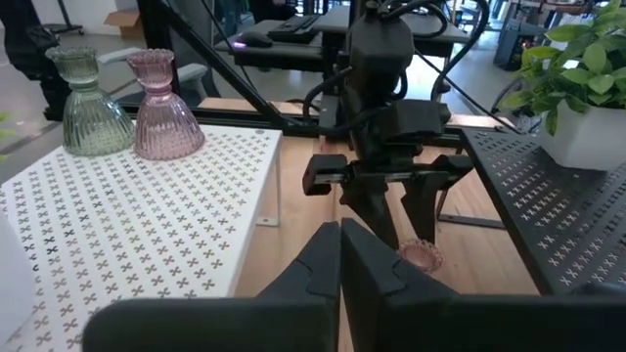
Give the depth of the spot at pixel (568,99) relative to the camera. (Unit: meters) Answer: 0.266
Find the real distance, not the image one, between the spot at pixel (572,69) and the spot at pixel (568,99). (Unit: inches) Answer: 0.9
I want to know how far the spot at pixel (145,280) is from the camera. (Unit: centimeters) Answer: 18.4
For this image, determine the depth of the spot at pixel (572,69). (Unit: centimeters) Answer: 25.6
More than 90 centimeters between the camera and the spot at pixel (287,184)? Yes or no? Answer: No
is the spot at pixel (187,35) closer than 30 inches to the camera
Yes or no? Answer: Yes
